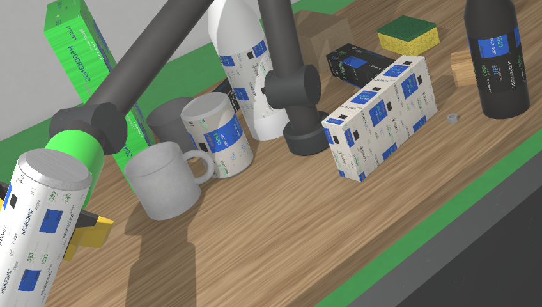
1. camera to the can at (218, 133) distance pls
35.0 in
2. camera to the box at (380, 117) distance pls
31.7 in
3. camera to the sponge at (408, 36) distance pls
40.7 in
